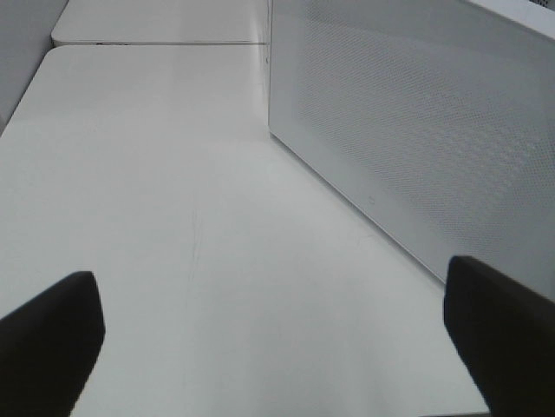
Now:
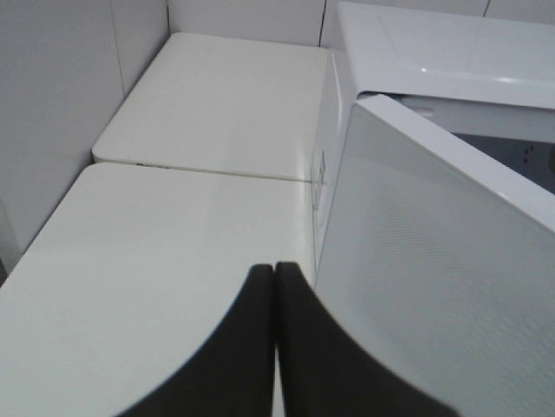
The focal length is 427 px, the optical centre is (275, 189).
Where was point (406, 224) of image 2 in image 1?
[328, 27]
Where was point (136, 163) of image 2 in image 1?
[96, 43]
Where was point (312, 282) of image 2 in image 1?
[267, 120]
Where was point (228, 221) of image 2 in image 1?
[190, 83]
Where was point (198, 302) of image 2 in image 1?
[170, 147]
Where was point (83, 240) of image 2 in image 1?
[58, 110]
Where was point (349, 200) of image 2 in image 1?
[284, 22]
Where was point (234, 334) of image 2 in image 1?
on the gripper
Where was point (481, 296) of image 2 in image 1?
[385, 70]
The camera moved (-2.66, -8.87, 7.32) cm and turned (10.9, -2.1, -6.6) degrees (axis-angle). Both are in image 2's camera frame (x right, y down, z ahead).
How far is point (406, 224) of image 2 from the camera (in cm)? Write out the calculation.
Same point in image 1: (328, 27)
Lens distortion: small
Without the rotation = (328, 27) rotated by (-10.9, 2.1, 6.6) degrees = (354, 121)
Disparity in y = 121 - 224 = -103 px
Pixels from centre = 121 - 189 = -68 px
Depth = (focal length * move down - pixels from centre * move ahead) / disparity = (427 * (-8.87) - (-68) * 7.32) / (-103) = (-3787.49 - (-497.76)) / (-103) = -3289.73 / (-103) = 31.9 cm
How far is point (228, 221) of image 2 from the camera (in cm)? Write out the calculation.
Same point in image 1: (190, 83)
Lens distortion: small
Without the rotation = (190, 83) rotated by (-10.9, 2.1, 6.6) degrees = (216, 159)
Disparity in y = 159 - 221 = -62 px
Pixels from centre = 159 - 189 = -30 px
Depth = (focal length * move down - pixels from centre * move ahead) / disparity = (427 * (-8.87) - (-30) * 7.32) / (-62) = (-3787.49 - (-219.6)) / (-62) = -3567.89 / (-62) = 57.5 cm
